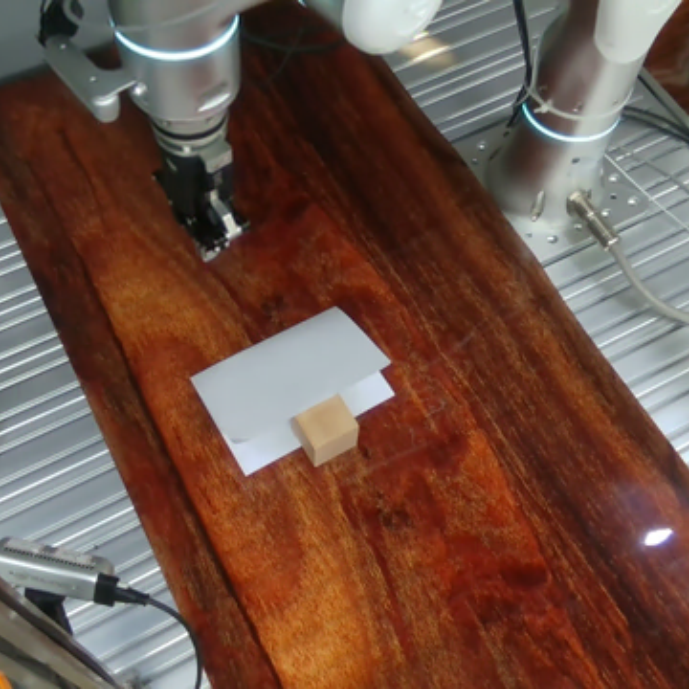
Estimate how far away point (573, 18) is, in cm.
94.9
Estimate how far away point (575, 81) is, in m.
1.000
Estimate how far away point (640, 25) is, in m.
0.917
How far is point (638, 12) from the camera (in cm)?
89.4
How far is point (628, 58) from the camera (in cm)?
96.8
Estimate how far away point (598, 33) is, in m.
0.929
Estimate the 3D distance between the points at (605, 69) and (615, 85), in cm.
3.3
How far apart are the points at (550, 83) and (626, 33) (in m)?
0.121
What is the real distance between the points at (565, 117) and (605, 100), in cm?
5.0
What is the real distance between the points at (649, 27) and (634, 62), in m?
0.054
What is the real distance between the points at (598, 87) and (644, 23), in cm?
9.4
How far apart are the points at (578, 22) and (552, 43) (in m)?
0.058
